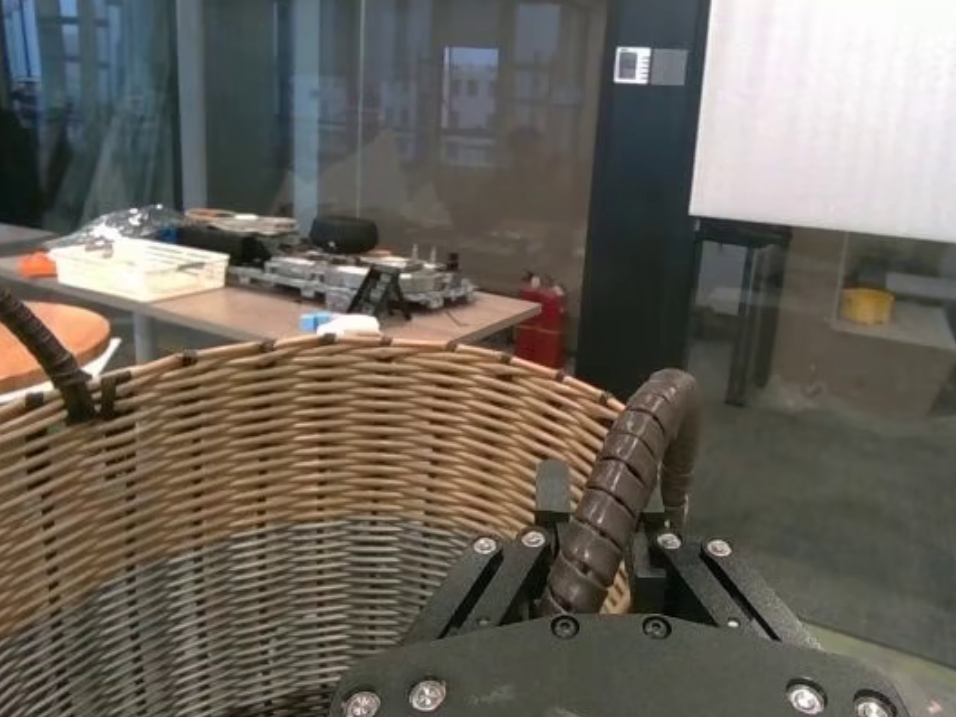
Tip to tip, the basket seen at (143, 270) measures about 42.1 cm.
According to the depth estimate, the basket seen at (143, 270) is 168.0 cm from the camera.
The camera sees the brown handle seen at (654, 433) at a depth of 16.2 cm.
